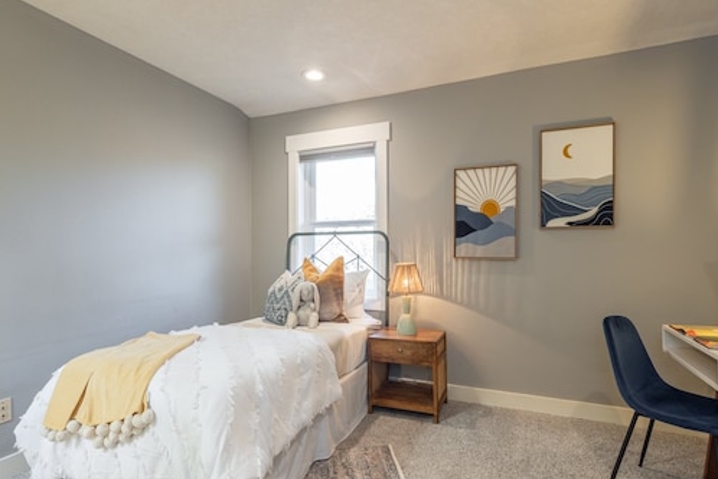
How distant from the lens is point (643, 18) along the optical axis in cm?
223

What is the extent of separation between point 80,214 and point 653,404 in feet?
10.8

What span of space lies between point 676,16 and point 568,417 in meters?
2.61

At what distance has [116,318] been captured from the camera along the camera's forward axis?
251cm

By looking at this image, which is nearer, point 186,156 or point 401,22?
point 401,22

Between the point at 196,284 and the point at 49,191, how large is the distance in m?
1.24

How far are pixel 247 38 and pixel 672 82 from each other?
109 inches

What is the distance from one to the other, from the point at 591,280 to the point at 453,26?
6.31ft

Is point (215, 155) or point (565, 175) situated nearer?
point (565, 175)

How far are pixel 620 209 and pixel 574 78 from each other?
38.7 inches

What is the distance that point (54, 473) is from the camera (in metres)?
1.67

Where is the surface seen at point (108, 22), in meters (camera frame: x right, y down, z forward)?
(-1.51, -1.31, 2.34)

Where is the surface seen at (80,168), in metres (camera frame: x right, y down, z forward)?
(-1.74, -0.44, 2.37)

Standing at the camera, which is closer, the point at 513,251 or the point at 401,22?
the point at 401,22

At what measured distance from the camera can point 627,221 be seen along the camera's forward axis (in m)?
2.52

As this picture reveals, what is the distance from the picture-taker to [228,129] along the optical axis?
11.6ft

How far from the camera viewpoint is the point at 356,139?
3317mm

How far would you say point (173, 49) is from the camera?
104 inches

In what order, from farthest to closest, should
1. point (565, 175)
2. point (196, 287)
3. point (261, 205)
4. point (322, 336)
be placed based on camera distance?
point (261, 205)
point (196, 287)
point (565, 175)
point (322, 336)

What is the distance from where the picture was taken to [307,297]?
2.69 meters

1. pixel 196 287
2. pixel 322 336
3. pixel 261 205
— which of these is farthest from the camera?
pixel 261 205

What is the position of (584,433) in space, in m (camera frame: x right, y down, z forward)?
(1.46, 1.26, 2.33)

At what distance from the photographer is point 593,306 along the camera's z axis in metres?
2.58
